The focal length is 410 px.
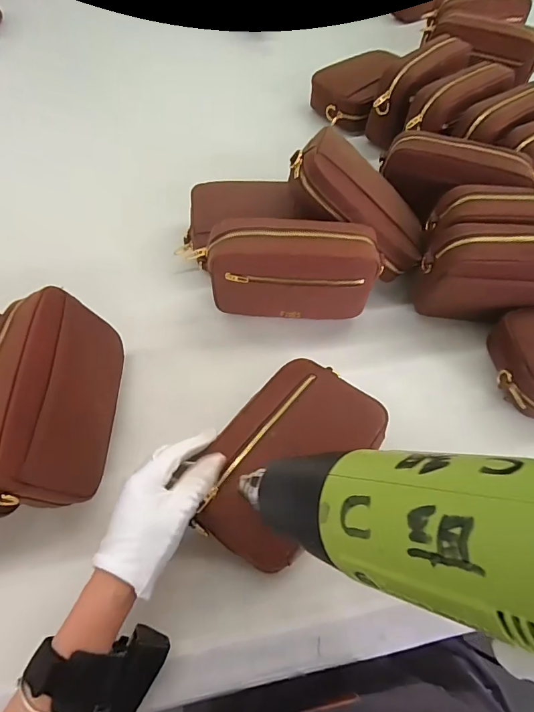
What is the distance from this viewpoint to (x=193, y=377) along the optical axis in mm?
524

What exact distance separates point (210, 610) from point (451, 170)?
1.821ft

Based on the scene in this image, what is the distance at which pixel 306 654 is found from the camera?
1.200 feet

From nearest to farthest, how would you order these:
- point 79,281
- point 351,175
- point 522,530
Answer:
point 522,530
point 351,175
point 79,281

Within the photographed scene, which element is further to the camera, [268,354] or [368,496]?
[268,354]

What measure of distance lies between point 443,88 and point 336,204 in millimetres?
282

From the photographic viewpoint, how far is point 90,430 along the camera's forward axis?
40.5cm

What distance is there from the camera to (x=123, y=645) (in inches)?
13.31

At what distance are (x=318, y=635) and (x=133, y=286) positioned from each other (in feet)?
1.949

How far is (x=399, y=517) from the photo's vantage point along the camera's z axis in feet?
0.607

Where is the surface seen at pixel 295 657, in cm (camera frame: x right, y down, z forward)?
(2.5, 26.7, 36.7)

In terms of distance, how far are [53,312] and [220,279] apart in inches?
6.79

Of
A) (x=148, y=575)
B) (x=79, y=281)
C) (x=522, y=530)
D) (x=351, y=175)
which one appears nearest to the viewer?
(x=522, y=530)

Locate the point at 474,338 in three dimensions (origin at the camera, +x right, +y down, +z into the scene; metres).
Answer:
(0.262, -0.021, 0.522)

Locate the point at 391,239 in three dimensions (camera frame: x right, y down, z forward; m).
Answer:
(0.146, -0.137, 0.487)

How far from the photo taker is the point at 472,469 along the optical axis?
177mm

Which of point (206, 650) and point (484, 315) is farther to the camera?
point (484, 315)

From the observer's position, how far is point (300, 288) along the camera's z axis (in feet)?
1.555

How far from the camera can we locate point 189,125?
79.5 cm

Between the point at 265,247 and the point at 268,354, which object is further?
the point at 268,354

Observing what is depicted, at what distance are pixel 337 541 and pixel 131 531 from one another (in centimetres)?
18.4

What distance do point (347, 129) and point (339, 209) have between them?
0.319 metres

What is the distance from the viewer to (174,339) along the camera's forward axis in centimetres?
54.9
